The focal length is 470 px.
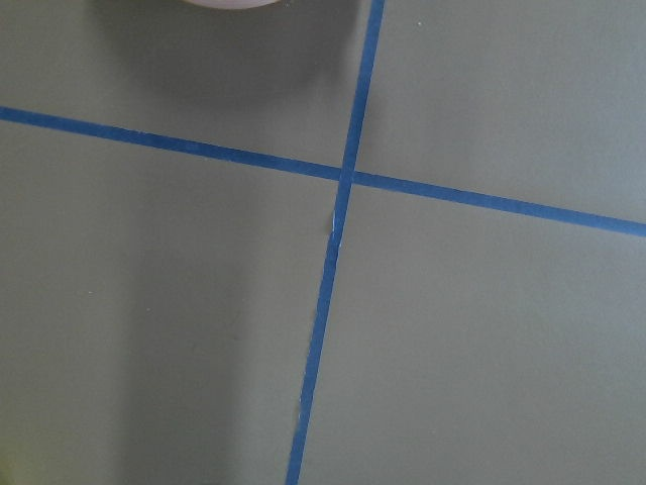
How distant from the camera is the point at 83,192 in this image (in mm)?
353

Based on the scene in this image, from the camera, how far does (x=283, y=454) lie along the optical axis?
14.32 inches

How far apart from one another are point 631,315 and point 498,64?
0.225 metres

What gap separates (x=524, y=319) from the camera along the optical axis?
0.367m

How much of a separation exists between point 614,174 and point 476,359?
0.595ft

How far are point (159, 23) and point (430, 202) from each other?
0.808ft

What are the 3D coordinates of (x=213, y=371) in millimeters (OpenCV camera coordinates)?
(-85, 100, 360)

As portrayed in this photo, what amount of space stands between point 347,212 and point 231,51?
151 mm

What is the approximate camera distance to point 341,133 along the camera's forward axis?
0.358 metres

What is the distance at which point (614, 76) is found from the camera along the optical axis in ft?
1.196

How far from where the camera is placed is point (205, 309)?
0.358 metres

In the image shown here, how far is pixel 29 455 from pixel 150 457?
0.303 ft

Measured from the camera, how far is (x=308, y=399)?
363 millimetres

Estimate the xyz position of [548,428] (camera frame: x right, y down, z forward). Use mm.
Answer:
(179, 150, 371)

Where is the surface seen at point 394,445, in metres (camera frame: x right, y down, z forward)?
(0.055, 0.160, 0.367)

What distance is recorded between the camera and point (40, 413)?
356mm

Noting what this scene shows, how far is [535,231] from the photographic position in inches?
14.38

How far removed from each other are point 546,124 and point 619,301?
0.152 m
